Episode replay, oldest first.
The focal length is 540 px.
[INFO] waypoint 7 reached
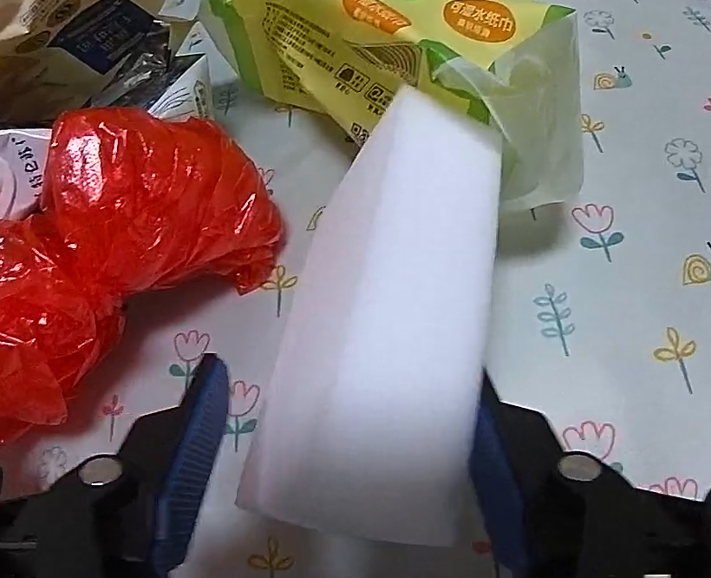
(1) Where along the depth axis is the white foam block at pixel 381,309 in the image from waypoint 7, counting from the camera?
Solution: 10.3 cm
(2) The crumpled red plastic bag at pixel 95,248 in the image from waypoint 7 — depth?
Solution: 15.1 cm
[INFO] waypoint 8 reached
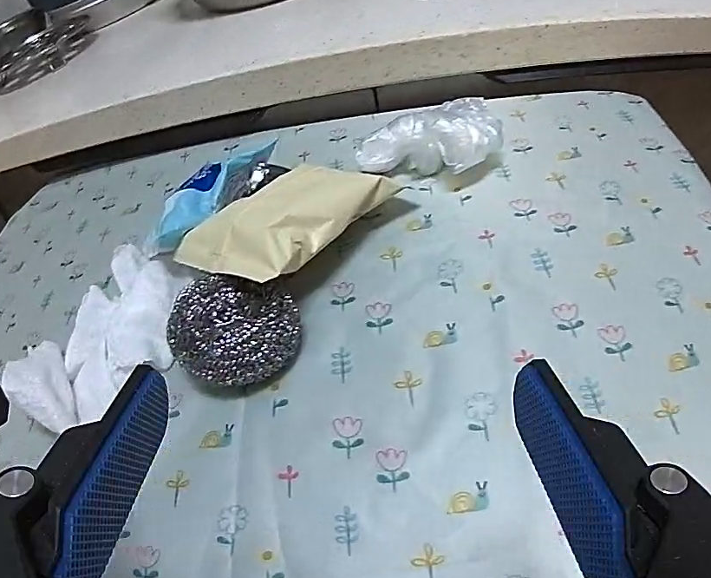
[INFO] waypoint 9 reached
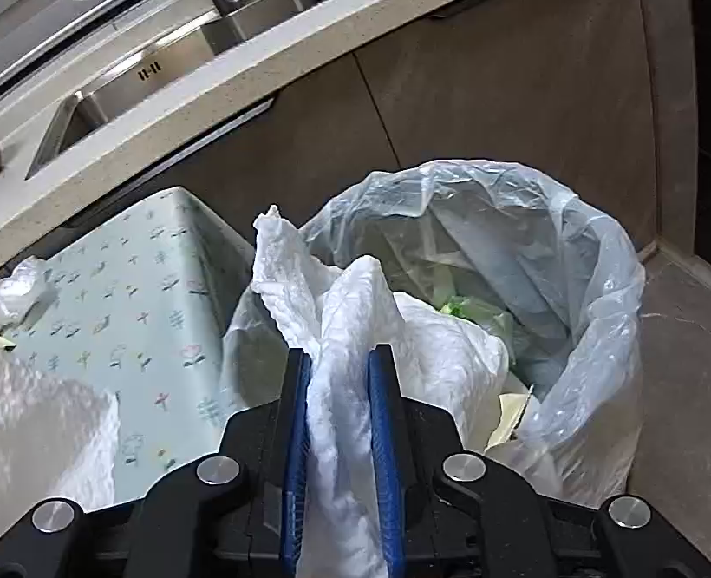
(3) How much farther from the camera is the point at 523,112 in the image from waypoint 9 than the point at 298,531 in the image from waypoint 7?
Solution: 58.7 cm
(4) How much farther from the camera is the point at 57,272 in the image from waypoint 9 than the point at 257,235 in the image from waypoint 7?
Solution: 34.9 cm
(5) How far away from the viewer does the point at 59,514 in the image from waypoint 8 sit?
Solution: 7.2 cm
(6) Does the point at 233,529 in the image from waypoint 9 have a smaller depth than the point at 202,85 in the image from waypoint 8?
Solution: yes
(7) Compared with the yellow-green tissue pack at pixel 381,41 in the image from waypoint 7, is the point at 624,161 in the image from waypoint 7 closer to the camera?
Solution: no
